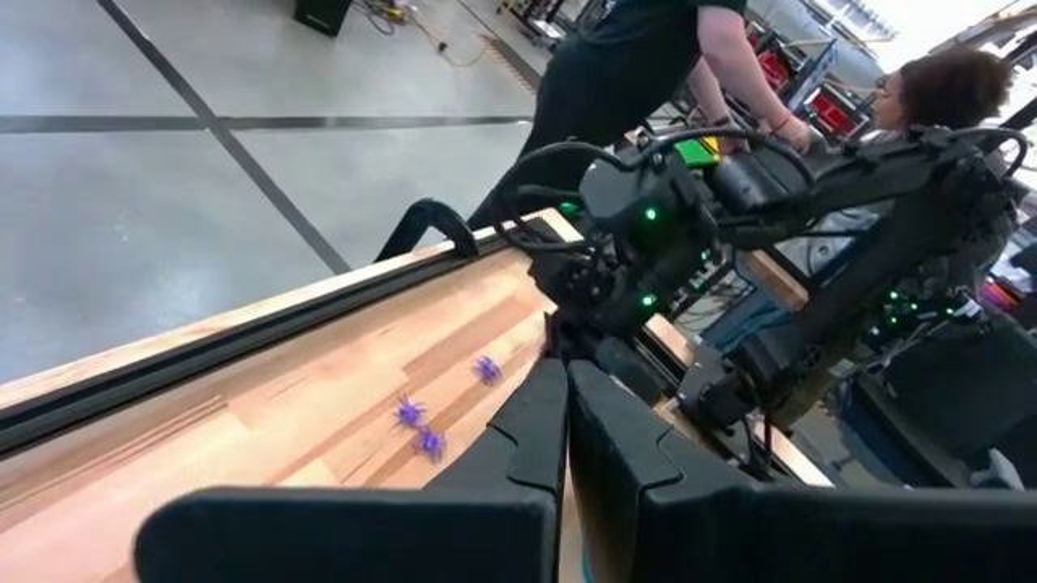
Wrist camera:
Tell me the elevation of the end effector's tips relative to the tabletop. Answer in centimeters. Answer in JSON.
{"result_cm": 30.2}
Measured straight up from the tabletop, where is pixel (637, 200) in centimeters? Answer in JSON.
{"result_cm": 25.7}
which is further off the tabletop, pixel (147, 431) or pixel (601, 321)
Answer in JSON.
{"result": "pixel (601, 321)"}
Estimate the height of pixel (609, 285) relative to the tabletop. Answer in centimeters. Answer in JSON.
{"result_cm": 18.7}
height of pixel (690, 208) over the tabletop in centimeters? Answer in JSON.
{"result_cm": 27.0}
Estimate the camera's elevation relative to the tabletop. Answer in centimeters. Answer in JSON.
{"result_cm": 36.7}
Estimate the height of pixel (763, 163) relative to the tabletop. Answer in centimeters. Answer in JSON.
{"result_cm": 32.0}
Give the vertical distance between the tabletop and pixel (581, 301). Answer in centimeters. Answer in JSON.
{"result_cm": 16.4}
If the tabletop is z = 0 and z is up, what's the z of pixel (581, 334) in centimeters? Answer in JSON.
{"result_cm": 14.5}
